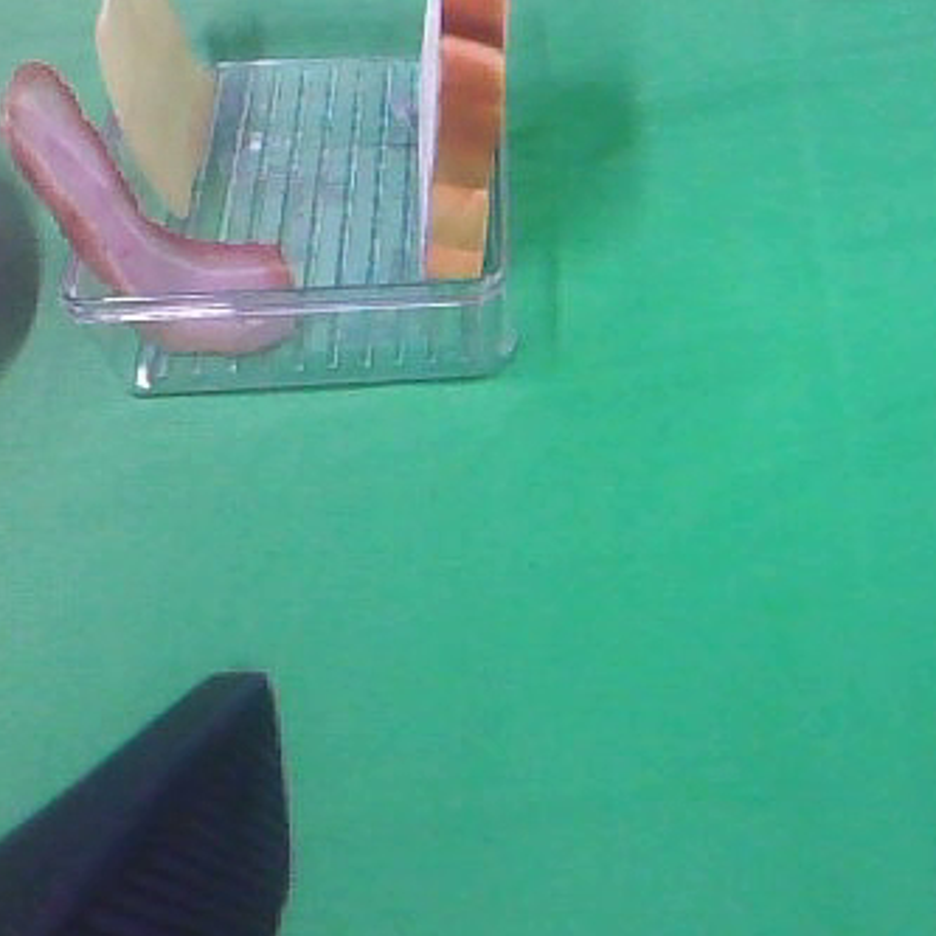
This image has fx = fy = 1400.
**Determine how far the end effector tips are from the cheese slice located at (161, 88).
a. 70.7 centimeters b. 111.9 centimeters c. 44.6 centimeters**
c

